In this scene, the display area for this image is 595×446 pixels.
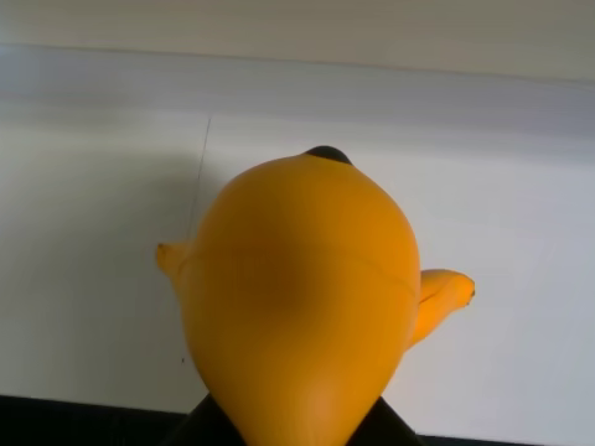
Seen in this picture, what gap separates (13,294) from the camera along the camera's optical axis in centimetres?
17.4

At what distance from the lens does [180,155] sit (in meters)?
0.21

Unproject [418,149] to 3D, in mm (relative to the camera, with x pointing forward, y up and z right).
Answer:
(221, 40, 64)

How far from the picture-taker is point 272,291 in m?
0.07

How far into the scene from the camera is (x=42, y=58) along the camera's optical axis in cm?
23.3

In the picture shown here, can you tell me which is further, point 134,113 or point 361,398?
point 134,113

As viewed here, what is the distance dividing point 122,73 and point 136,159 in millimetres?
63

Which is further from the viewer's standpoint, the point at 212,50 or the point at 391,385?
the point at 212,50

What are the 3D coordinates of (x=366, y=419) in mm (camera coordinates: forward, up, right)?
(65, -32, 11)

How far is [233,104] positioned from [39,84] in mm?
116

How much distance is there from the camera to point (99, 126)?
21.4 centimetres

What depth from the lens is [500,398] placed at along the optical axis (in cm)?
17.0

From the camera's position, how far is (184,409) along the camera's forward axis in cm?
16.0

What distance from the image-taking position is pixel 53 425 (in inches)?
6.22

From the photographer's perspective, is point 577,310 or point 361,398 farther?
point 577,310

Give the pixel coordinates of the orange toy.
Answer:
(301, 297)

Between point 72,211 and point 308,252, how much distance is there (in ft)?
0.55

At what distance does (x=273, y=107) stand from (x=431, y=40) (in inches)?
3.76
